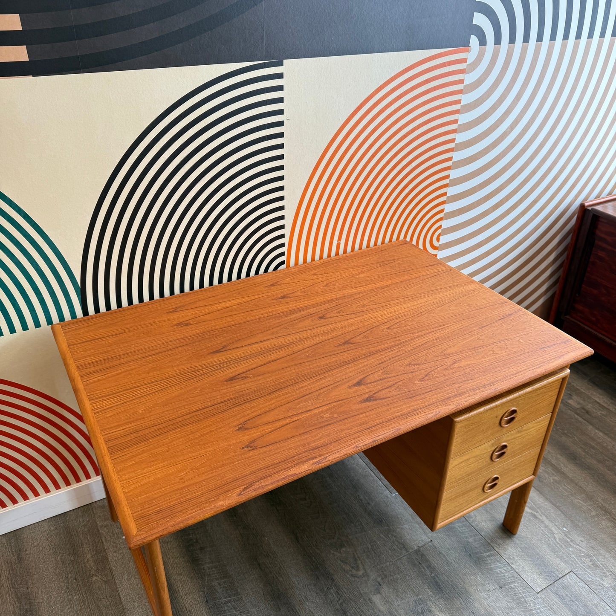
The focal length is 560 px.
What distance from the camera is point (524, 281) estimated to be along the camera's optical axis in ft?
8.29

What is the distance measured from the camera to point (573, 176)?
2.39 meters

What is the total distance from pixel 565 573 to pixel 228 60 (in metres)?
1.72

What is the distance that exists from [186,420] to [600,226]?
1.94 metres

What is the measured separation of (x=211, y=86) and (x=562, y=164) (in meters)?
1.56

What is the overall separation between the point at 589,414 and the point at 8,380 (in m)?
2.07

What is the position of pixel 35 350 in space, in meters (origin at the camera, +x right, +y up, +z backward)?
(-0.77, -0.12, -1.57)

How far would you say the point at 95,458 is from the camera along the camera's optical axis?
1.81 meters

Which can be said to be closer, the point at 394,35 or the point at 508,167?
the point at 394,35

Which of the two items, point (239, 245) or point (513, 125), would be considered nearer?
point (239, 245)

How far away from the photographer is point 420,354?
1.38 m

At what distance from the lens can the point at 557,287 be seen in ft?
8.59

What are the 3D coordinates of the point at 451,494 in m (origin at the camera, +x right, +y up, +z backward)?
(0.37, -0.48, -1.43)

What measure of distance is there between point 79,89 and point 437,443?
48.0 inches

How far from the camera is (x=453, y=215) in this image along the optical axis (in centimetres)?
213

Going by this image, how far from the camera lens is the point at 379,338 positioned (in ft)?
4.73

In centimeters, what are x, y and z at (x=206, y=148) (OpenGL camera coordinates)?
(-28, 44, -156)

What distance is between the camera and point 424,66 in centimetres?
178

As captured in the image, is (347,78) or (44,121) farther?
(347,78)

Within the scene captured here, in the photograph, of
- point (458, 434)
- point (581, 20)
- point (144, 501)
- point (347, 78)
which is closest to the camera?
point (144, 501)

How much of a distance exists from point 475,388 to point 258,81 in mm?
998

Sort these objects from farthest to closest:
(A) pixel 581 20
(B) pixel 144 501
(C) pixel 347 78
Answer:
(A) pixel 581 20
(C) pixel 347 78
(B) pixel 144 501

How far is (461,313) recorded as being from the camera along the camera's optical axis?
1.56 metres
